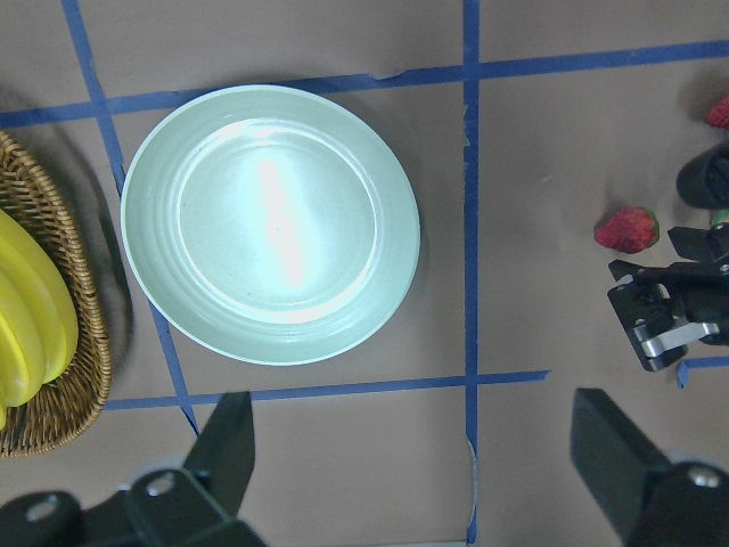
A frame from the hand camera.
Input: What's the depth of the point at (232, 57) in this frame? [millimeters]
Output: 327 mm
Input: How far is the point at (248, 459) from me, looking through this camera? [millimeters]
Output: 138 mm
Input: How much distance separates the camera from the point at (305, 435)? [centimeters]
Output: 45.5 cm
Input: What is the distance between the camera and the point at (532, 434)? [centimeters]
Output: 45.5 cm
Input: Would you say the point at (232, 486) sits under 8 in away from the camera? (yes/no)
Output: yes
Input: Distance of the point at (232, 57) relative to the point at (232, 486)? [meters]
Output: 0.279 m
